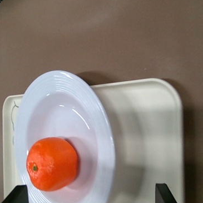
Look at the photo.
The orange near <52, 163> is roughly 6.9 cm across.
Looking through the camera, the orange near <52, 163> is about 27.6 cm away.
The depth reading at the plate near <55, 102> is 33.3 cm.
